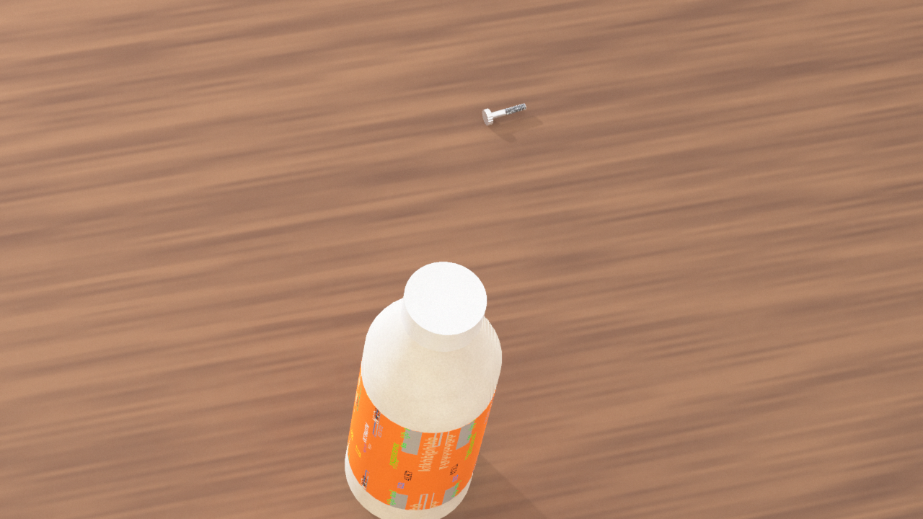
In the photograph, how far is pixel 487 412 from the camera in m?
1.020

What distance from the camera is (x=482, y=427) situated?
3.375 feet

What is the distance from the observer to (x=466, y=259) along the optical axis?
1140 mm

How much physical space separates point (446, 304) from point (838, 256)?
0.260 meters

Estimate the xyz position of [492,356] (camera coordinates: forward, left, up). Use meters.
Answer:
(0.995, -0.012, -0.036)

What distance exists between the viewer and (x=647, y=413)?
1.113 metres

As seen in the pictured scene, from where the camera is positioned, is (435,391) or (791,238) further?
(791,238)

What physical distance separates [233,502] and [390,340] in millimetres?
129

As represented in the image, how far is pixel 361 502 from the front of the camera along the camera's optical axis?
1.076 m

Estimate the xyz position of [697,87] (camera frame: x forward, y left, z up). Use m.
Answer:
(1.197, -0.105, 0.077)

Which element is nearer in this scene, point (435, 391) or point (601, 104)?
point (435, 391)

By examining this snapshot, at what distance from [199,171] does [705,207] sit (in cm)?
22.0

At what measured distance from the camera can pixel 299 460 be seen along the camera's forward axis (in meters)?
1.085

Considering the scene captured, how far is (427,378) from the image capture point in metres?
0.980

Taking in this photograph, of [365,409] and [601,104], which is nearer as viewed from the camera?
[365,409]

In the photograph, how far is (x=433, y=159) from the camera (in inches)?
45.77
